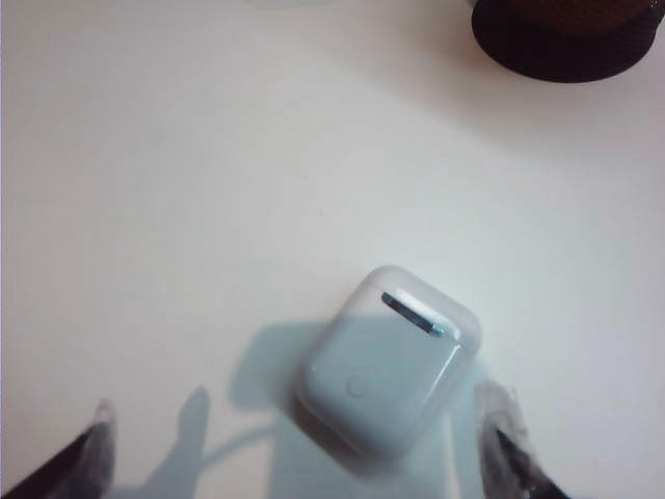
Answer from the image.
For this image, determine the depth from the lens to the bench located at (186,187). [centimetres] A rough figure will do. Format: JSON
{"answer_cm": 21}
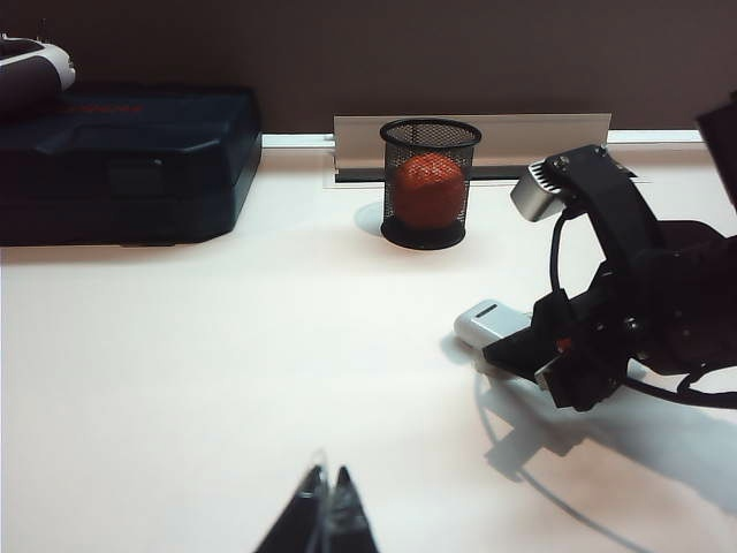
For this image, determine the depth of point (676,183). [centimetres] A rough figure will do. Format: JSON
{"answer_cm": 63}
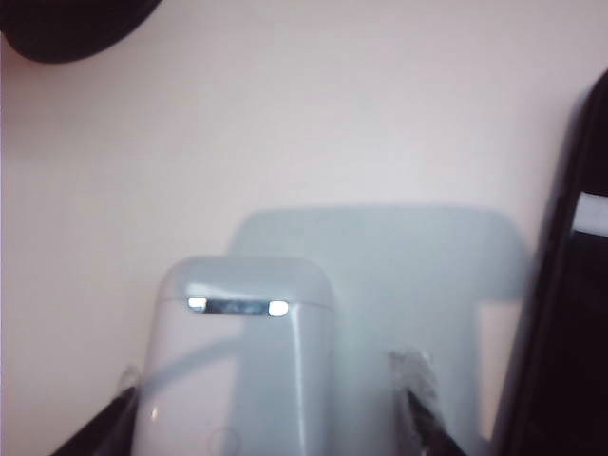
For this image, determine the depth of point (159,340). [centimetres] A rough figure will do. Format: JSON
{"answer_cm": 10}
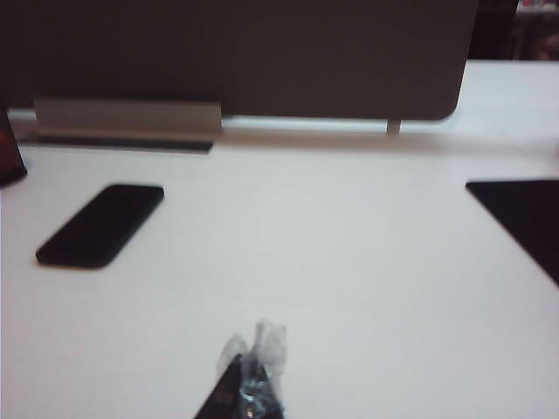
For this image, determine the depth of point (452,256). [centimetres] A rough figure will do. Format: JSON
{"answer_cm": 42}
